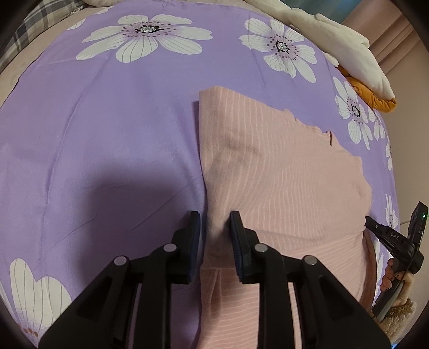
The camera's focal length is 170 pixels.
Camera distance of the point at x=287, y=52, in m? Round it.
Looks like 0.30 metres.
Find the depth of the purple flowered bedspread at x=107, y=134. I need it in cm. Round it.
It's roughly 12 centimetres from the lens.
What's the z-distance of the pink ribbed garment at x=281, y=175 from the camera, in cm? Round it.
That's 15 centimetres.
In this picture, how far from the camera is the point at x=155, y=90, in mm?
About 148 millimetres.
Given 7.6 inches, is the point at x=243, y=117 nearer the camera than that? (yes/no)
Yes
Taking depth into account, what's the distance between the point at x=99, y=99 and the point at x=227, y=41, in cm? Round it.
Straight line: 27 centimetres.
